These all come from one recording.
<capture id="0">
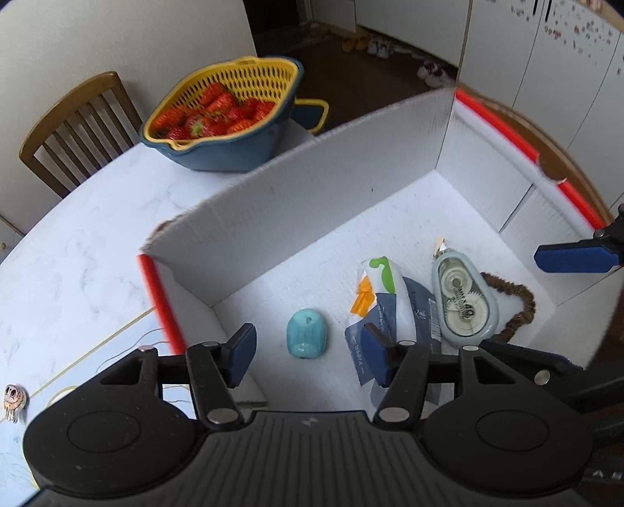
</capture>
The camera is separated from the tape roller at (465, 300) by 8.0 inches.
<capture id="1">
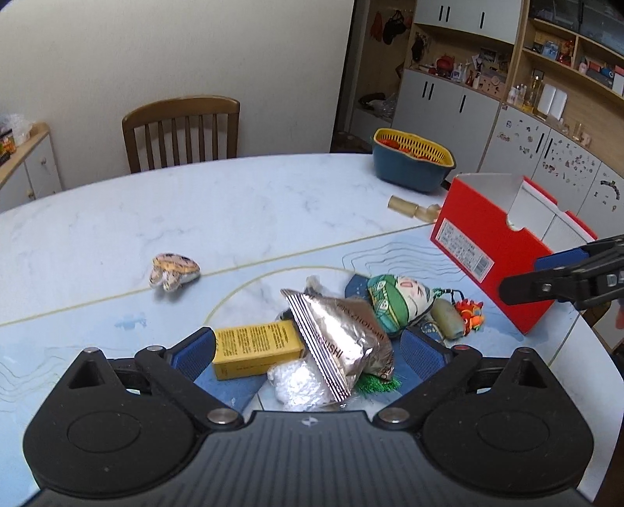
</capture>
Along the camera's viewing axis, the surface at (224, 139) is 41.8 inches out.
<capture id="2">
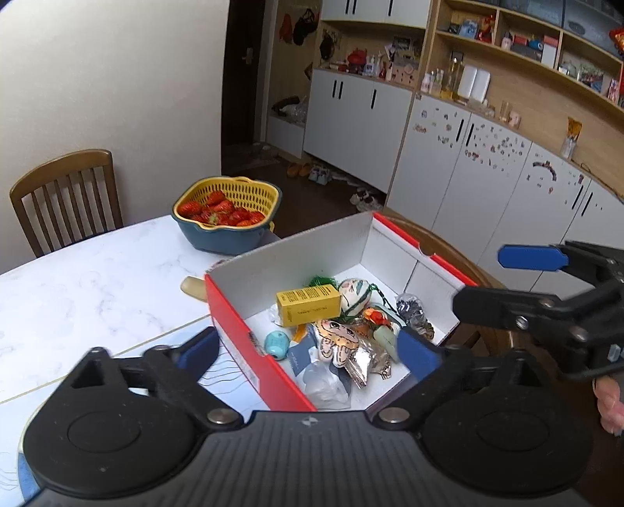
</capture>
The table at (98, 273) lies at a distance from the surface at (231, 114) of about 108.7 inches.
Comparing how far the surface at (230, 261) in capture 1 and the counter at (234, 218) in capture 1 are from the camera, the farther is the counter at (234, 218) in capture 1.
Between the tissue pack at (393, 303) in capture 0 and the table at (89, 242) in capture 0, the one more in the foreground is the tissue pack.
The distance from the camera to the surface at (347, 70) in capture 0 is 66.8 inches.
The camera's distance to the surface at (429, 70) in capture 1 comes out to 79.2 inches.
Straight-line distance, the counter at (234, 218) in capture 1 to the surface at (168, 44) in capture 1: 35.8 inches.
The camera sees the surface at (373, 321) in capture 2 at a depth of 13.7 inches.
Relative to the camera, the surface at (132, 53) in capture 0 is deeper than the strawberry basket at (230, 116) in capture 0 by 15.6 inches.
